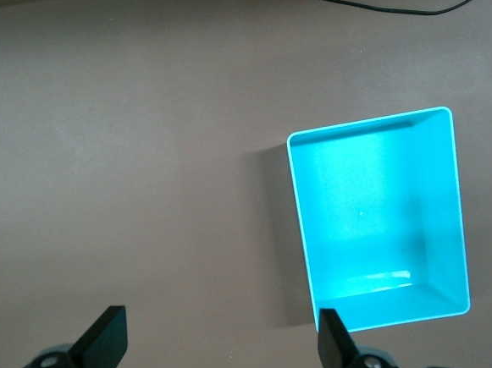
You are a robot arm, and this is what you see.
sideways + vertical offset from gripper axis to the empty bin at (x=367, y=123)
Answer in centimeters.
19.5 centimeters to the right, then 12.9 centimeters up
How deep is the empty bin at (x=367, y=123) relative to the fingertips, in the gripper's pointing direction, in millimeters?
344 millimeters
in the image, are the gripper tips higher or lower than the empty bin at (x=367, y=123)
lower
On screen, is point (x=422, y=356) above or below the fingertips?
below
